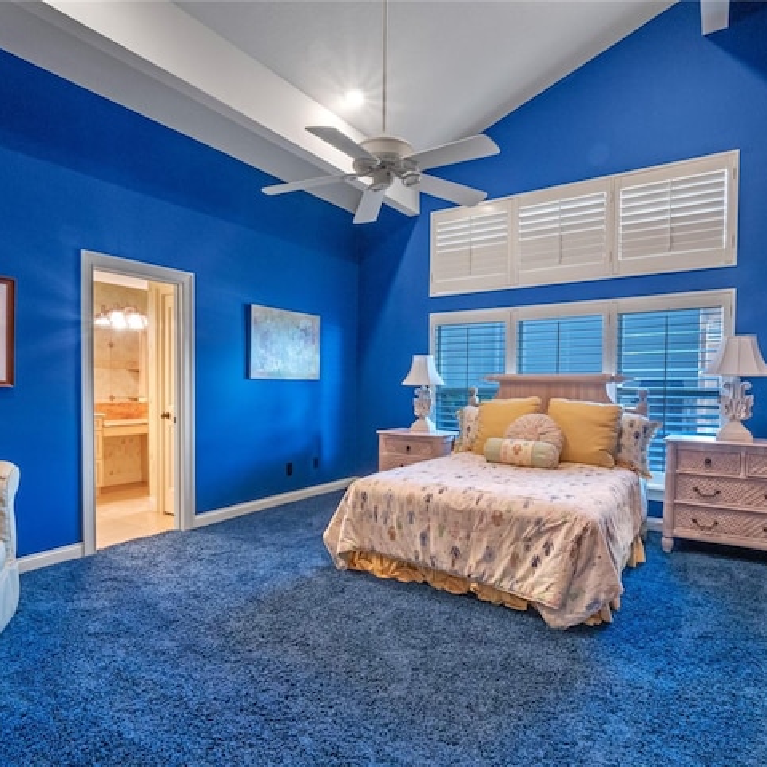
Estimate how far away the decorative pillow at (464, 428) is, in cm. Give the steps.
Edge pixels: (469, 405), (464, 451)
True size ~ 38.1 cm
Size in the image = sqrt((469 - 464)**2 + (451 - 405)**2) = 46 px
Focal length ~ 530 px
Depth = focal length * true size / size in the image = 530 * 38.1 / 46 = 439.0 cm
